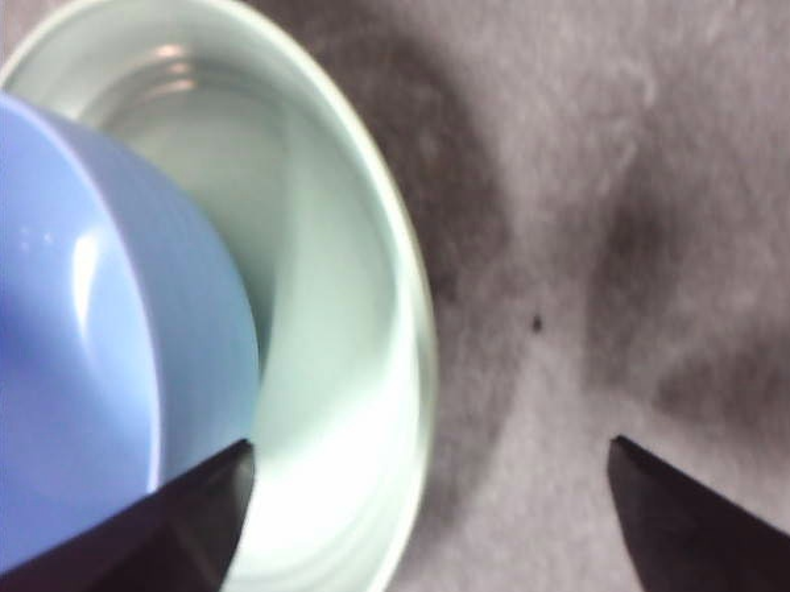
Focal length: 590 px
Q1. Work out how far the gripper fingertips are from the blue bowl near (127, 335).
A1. Approx. 12.7 centimetres.

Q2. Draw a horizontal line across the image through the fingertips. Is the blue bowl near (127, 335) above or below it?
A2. Above.

